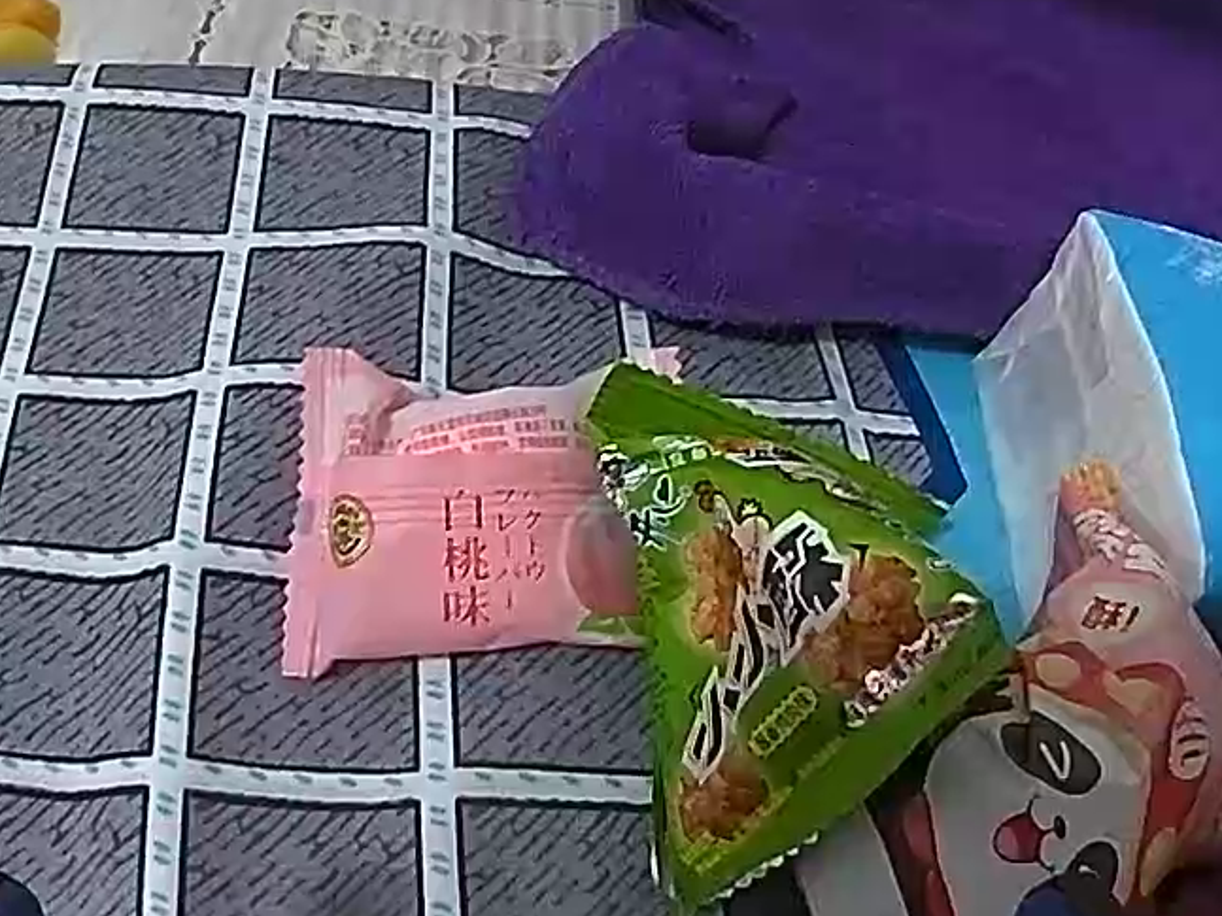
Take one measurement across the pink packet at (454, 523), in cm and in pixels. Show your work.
Physical size ≈ 5.4 cm
Endpoints: (298, 511), (627, 537)
Size in pixels = sqrt((627 - 298)^2 + (537 - 511)^2) = 330 px
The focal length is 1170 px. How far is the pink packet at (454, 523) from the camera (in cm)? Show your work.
Distance = focal length * physical size / size in pixels = 1170 * 5.4 / 330 = 19.1 cm
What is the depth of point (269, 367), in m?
0.22
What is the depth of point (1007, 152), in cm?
29.6
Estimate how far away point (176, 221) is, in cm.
23.5
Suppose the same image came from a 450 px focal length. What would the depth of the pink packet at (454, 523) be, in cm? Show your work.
Distance = focal length * physical size / size in pixels = 450 * 5.4 / 330 = 7.4 cm
